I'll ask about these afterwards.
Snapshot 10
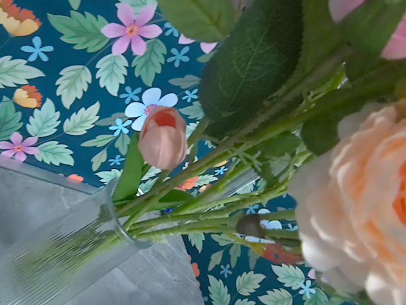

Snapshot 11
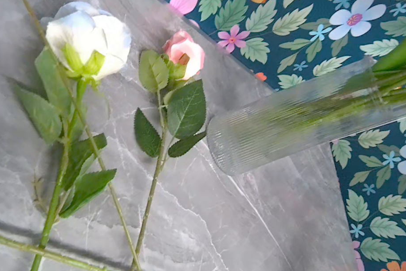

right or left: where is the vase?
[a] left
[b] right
[b]

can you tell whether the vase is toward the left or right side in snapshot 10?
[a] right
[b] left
[b]

